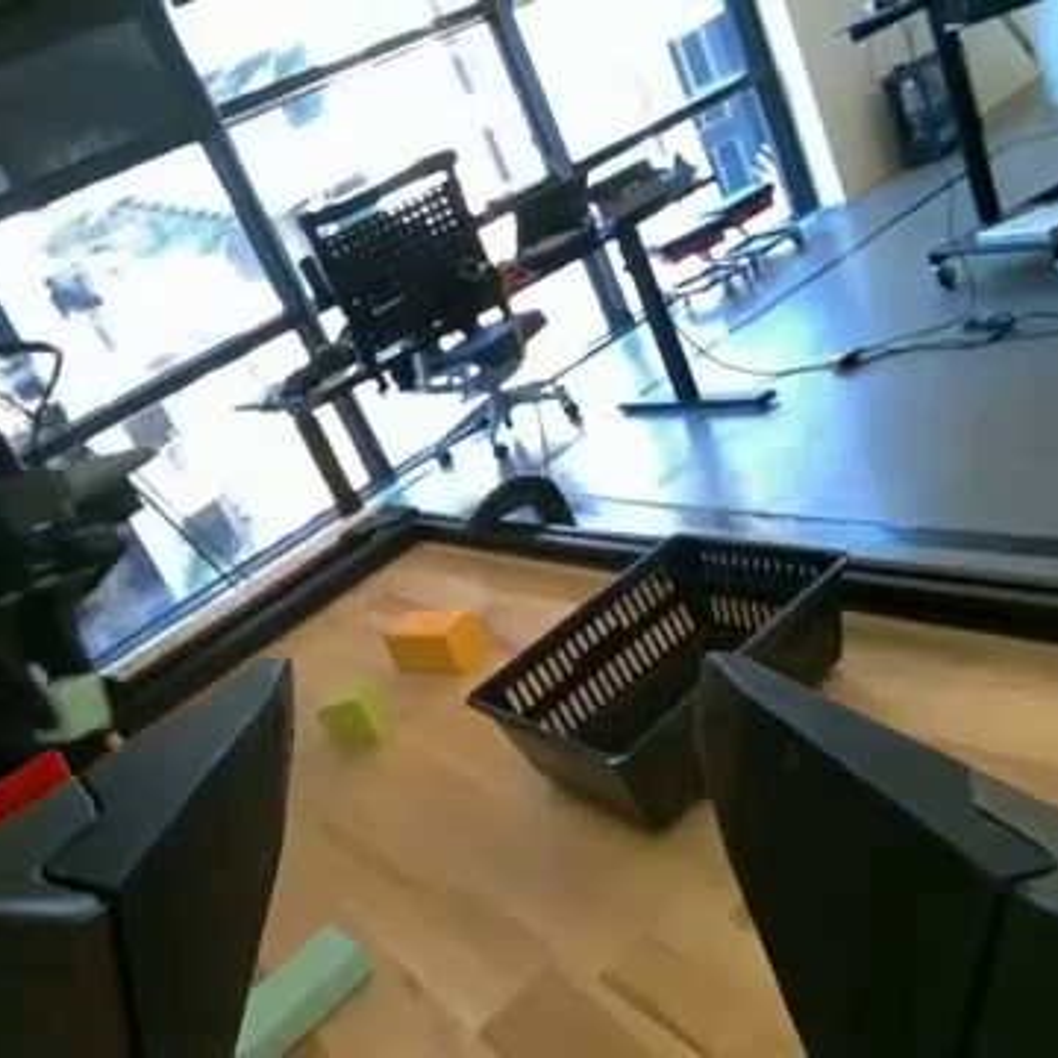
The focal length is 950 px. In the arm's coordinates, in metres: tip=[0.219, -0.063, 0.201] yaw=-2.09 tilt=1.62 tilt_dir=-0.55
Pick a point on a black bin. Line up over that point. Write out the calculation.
Black bin: at (668, 674)
Where the gripper would land: below the picture
Error right in the picture ≈ 0.037 m
Error up in the picture ≈ 0.362 m
Picture right, in the arm's axes = (cos(yaw), sin(yaw)) = (cos(-2.09), sin(-2.09)) = (-0.496, -0.868)
Picture up, in the arm's axes = (-sin(yaw), cos(yaw)) = (0.868, -0.496)
Move = error right * picture right + error up * picture up = 0.037 * (-0.496, -0.868) + 0.362 * (0.868, -0.496) = (0.296, -0.212) m
New position = tip + move = (0.219, -0.063) + (0.296, -0.212) = (0.515, -0.275) m
Length of the move = sqrt(0.296^2 + (-0.212)^2) = 0.364 m
Lined up already (within 0.02 m)? 0.364 >= 0.02, so no
